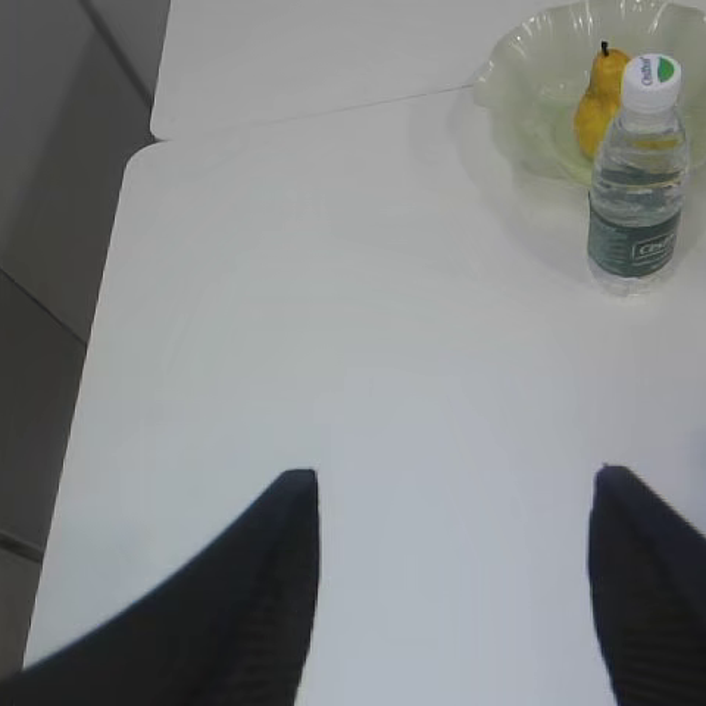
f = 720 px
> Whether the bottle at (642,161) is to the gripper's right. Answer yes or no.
yes
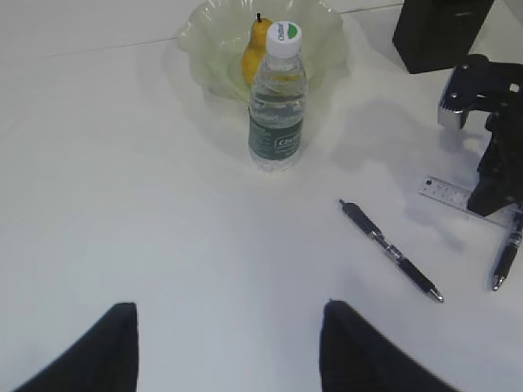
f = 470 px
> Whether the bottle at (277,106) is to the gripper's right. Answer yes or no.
yes
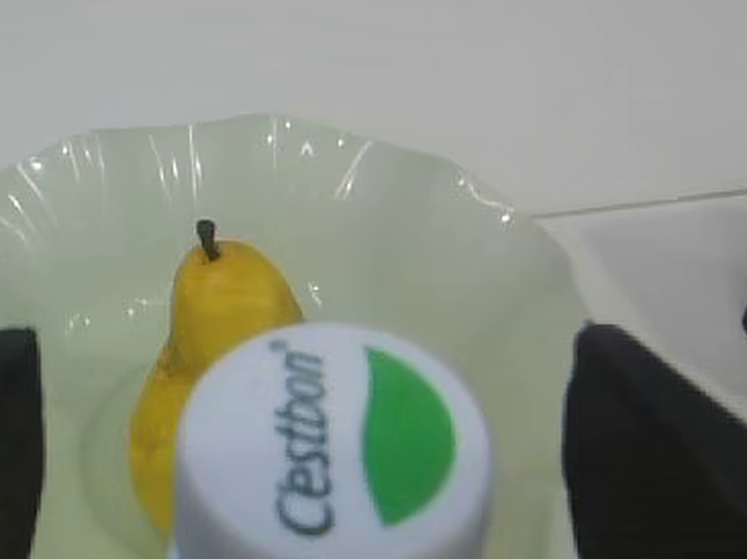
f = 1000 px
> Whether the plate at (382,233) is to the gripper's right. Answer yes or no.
yes
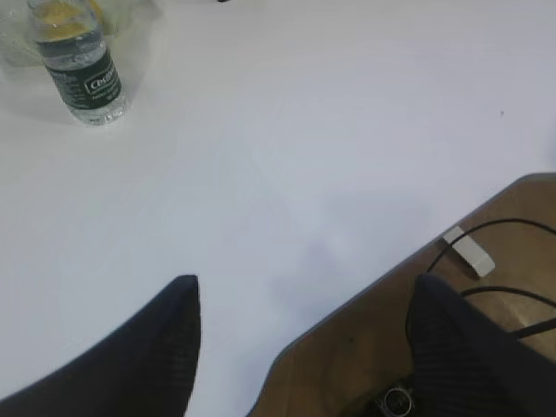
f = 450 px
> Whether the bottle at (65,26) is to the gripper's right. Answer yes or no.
no
